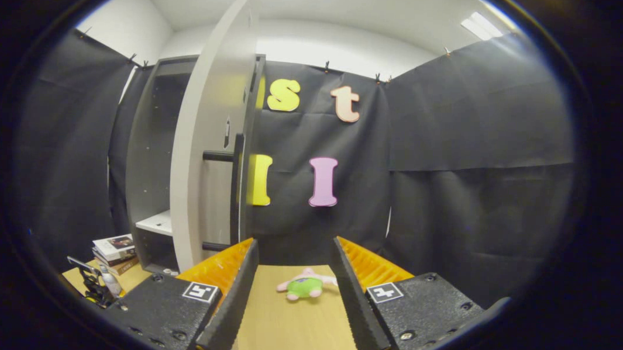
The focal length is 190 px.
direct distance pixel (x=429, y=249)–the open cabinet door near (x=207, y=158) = 105cm
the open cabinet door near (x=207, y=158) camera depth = 15cm
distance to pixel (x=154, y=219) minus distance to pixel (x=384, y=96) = -63cm
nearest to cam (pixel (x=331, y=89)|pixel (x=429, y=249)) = pixel (x=429, y=249)
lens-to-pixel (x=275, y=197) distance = 103cm
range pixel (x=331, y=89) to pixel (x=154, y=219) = 126cm
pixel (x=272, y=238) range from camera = 102cm
